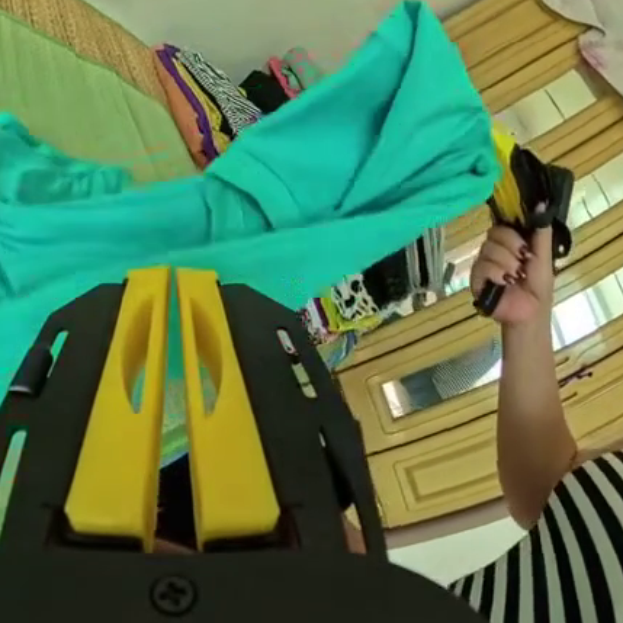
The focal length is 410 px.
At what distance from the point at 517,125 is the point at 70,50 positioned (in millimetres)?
1795

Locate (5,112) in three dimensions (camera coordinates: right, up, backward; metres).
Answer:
(-0.408, 0.285, -0.415)

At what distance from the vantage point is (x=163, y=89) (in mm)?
1022

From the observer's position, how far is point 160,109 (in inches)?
36.92

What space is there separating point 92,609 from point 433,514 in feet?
7.064

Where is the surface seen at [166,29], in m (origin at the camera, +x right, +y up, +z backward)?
(-0.398, 0.896, -1.054)

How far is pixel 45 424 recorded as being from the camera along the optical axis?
2.57 inches

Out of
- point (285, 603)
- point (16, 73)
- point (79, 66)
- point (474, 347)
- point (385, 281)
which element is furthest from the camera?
point (474, 347)

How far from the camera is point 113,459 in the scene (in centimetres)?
6.5

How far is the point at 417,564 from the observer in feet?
5.887

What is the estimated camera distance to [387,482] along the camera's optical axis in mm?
1926

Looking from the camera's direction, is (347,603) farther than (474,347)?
No

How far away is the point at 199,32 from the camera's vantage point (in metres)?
1.138

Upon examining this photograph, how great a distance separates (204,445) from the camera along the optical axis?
7.3 centimetres

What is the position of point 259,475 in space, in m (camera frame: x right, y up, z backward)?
(-0.008, -0.030, -0.072)

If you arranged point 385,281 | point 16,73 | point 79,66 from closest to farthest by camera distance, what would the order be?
point 16,73 < point 79,66 < point 385,281

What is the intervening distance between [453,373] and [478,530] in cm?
73.5

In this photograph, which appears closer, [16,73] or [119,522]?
[119,522]

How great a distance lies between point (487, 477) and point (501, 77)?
5.692ft

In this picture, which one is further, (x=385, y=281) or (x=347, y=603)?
(x=385, y=281)

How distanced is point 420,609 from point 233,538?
33 mm

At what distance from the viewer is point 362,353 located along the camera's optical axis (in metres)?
1.944

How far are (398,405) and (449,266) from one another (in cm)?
65.7
